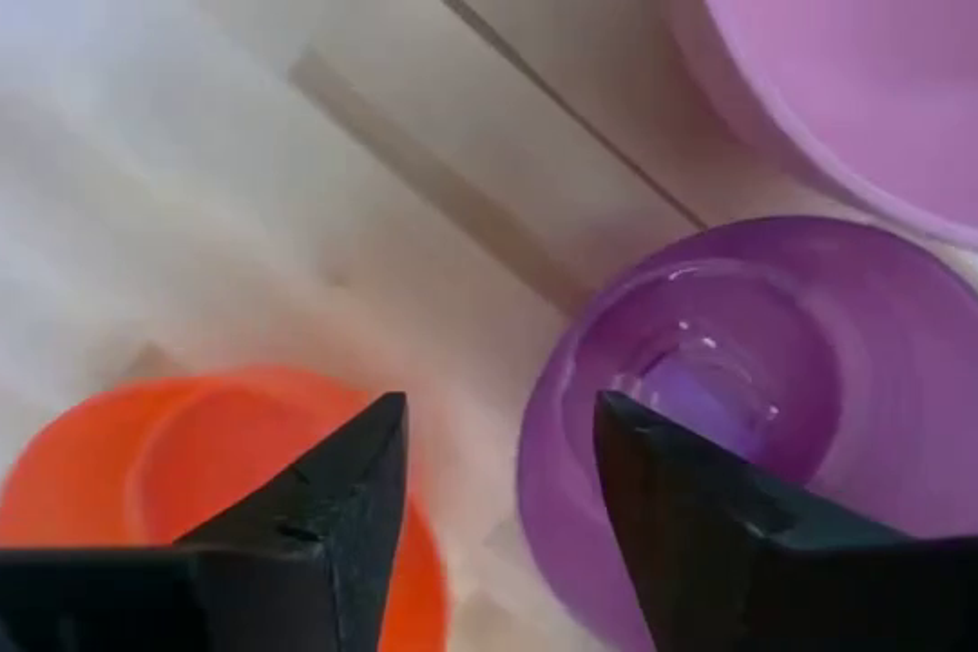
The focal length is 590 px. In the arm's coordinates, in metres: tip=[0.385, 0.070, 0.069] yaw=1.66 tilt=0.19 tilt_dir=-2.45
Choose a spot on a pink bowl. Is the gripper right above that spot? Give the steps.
Pink bowl: at (879, 91)
Where the gripper would land: (517, 336)
Offset right in the picture ≈ 0.098 m
Offset up in the picture ≈ 0.072 m
Picture right, in the arm's axes = (cos(yaw), sin(yaw)) = (cos(1.66), sin(1.66)) = (-0.089, 0.996)
Picture up, in the arm's axes = (-sin(yaw), cos(yaw)) = (-0.996, -0.089)
Move = offset right · picture right + offset up · picture up = 0.098 · (-0.089, 0.996) + 0.072 · (-0.996, -0.089) = (-0.080, 0.091) m
New position = tip + move = (0.385, 0.070) + (-0.080, 0.091) = (0.305, 0.161) m
Length of the move = √((-0.080)² + 0.091²) = 0.121 m
Lined up (within 0.02 m)? 0.121 ≥ 0.02, so no
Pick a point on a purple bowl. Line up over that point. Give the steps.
Purple bowl: at (794, 332)
Where the gripper would land: (517, 336)
Offset right in the picture ≈ 0.080 m
Offset up in the picture ≈ 0.004 m
Picture right, in the arm's axes = (cos(yaw), sin(yaw)) = (cos(1.66), sin(1.66)) = (-0.089, 0.996)
Picture up, in the arm's axes = (-sin(yaw), cos(yaw)) = (-0.996, -0.089)
Move = offset right · picture right + offset up · picture up = 0.080 · (-0.089, 0.996) + 0.004 · (-0.996, -0.089) = (-0.011, 0.079) m
New position = tip + move = (0.385, 0.070) + (-0.011, 0.079) = (0.374, 0.149) m
Length of the move = √((-0.011)² + 0.079²) = 0.080 m
Lined up before moving (within 0.02 m)? 0.080 ≥ 0.02, so no
